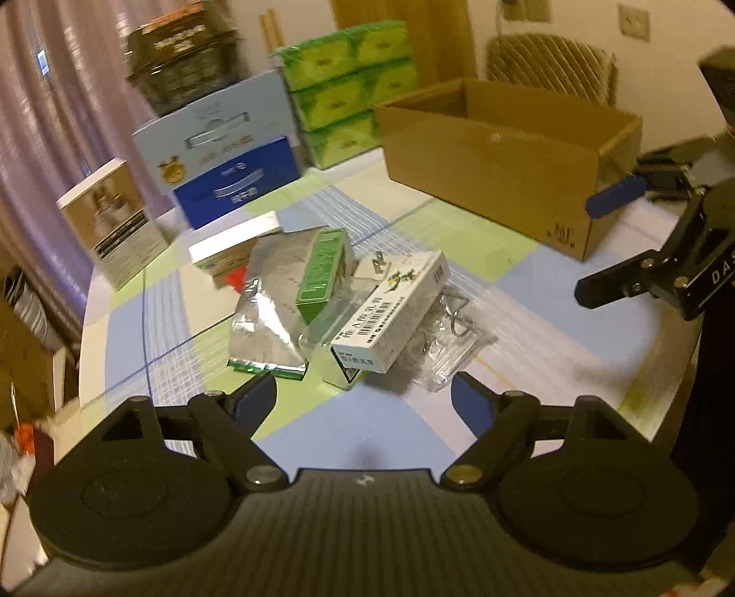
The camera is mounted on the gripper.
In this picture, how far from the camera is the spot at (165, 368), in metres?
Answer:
0.337 metres
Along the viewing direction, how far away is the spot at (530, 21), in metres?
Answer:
0.674 metres
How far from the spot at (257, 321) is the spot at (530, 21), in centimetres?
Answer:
107.1 centimetres
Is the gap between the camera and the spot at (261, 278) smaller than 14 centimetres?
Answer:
No
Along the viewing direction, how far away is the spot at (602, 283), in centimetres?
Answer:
15.1 centimetres
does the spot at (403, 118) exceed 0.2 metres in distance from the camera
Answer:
Yes
